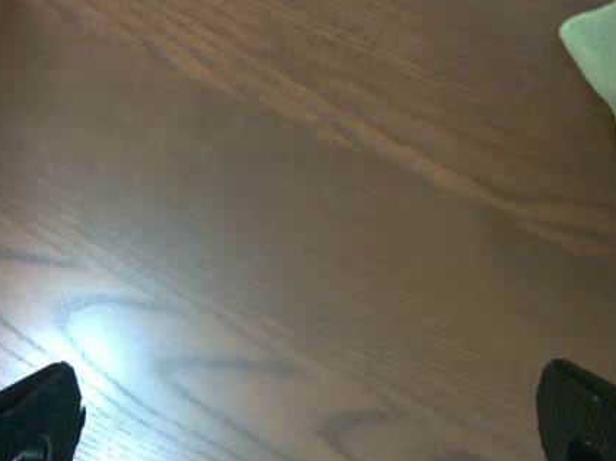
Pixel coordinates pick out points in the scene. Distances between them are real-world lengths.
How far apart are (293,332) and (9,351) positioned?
0.230 meters

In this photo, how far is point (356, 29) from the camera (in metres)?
0.396

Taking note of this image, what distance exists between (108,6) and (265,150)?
18.7 centimetres

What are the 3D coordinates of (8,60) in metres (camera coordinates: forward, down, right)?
(0.395, -0.146, -0.256)

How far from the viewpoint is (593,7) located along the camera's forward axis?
397 millimetres

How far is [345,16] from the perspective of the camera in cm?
39.7

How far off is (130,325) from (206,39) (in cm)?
24.5

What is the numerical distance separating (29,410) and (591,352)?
0.407 metres

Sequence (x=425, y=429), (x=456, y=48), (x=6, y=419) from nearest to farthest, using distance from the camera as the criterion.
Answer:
(x=6, y=419) < (x=425, y=429) < (x=456, y=48)

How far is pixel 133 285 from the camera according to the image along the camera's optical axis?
381 millimetres

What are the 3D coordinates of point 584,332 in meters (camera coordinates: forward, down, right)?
(0.376, 0.081, 0.220)

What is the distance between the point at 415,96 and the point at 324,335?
21.0 centimetres

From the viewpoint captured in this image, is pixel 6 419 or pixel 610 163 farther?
pixel 610 163

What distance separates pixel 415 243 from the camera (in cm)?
38.2

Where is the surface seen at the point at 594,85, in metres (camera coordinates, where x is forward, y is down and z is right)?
(0.381, -0.118, 0.232)

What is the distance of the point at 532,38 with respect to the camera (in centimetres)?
39.5

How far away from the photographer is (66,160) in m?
0.389

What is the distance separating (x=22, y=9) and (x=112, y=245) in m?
0.221

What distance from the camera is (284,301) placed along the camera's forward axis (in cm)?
37.9

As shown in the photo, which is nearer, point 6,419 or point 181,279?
point 6,419

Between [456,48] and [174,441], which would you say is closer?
[174,441]

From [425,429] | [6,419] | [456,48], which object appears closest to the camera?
[6,419]

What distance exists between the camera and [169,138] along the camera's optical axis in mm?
390
